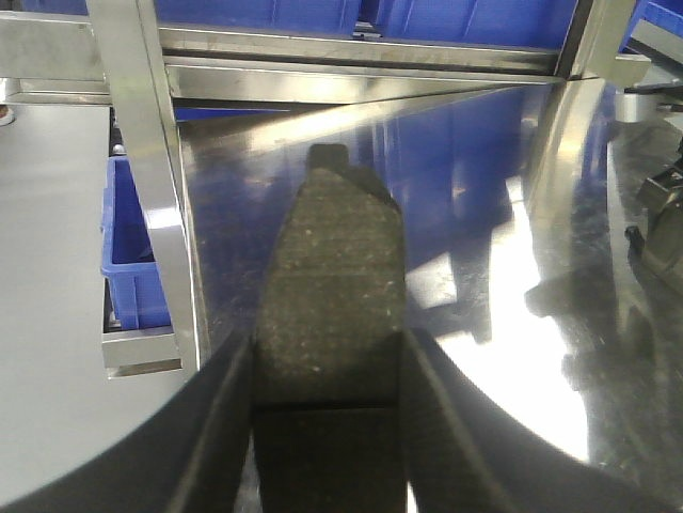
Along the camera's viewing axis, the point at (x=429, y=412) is 9 centimetres out.
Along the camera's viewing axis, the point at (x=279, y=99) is 67 centimetres out.
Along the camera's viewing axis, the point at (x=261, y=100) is 67 centimetres out.
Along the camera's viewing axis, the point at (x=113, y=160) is 110 centimetres out.
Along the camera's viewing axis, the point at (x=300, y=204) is 13 centimetres out.
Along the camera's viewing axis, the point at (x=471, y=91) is 75 centimetres out.
